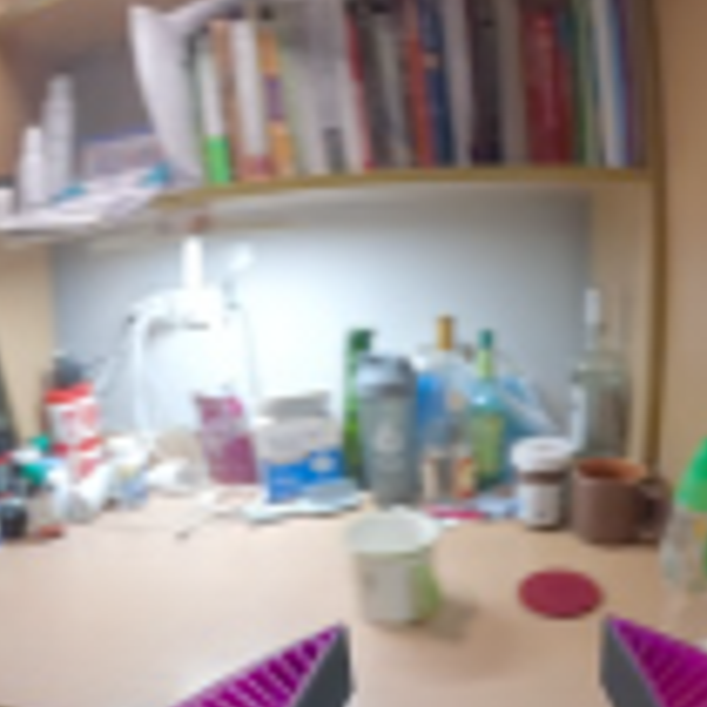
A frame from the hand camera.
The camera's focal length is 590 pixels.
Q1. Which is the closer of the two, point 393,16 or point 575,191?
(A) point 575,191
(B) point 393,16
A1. B

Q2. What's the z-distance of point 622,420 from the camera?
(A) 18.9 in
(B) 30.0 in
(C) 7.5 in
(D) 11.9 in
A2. B

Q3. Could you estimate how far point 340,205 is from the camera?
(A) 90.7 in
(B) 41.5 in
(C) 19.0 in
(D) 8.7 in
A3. B

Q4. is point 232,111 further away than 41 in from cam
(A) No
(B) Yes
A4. A

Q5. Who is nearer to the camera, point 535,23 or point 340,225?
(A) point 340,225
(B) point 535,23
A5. B

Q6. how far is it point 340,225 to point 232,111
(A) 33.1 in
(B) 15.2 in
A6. B

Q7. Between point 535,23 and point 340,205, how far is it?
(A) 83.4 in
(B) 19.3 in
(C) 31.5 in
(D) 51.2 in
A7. B

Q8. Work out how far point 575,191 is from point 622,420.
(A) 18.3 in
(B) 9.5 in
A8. A

